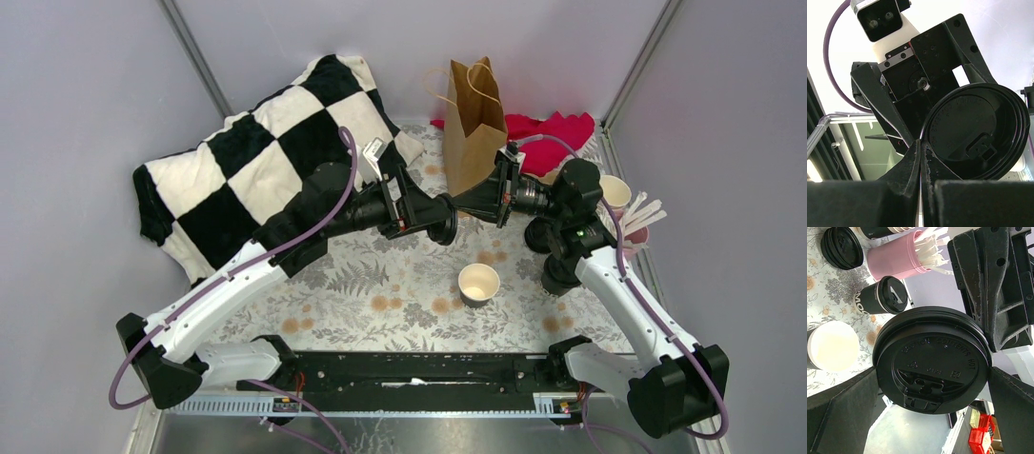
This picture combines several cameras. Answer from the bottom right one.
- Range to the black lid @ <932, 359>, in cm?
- Around 13.5 cm
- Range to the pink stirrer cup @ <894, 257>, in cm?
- Around 52.6 cm
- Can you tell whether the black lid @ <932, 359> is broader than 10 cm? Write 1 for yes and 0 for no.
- 0
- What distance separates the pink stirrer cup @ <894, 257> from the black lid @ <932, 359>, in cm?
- Around 46.7 cm
